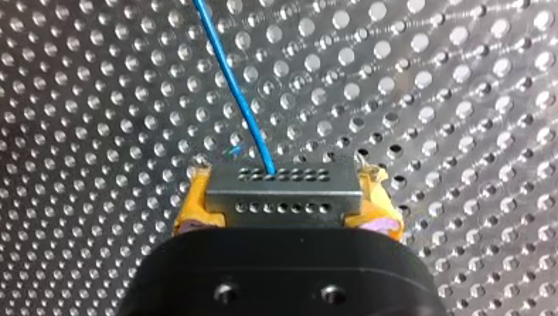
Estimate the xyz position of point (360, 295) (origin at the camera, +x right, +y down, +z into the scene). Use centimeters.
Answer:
(1.4, 2.4, 7.3)

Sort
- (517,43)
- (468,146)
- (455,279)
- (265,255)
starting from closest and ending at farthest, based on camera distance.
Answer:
(265,255)
(517,43)
(468,146)
(455,279)

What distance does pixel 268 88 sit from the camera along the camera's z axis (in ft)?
0.867

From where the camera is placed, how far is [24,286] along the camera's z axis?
15.62 inches

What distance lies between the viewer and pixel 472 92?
23.4 cm

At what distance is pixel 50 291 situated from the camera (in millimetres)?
394

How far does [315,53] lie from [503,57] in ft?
0.330

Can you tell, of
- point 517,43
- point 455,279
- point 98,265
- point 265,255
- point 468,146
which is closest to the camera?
point 265,255

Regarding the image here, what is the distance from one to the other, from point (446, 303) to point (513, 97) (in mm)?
142

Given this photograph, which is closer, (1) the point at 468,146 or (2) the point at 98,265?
(1) the point at 468,146

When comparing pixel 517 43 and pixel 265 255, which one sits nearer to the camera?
pixel 265 255

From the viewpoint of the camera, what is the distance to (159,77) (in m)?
0.281

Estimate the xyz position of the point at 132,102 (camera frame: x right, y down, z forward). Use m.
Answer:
(-0.101, -0.038, 0.294)

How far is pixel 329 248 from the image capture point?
8.2cm

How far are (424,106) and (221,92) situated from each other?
0.409ft

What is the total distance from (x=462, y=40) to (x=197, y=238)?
0.647ft

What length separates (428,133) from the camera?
24.9 centimetres

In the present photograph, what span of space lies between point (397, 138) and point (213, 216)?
0.548 ft

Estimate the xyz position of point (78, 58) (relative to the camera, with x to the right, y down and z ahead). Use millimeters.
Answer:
(-137, -68, 292)

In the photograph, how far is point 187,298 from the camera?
73 mm

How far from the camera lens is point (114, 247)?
1.142ft

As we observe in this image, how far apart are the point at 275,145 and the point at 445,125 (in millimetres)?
104
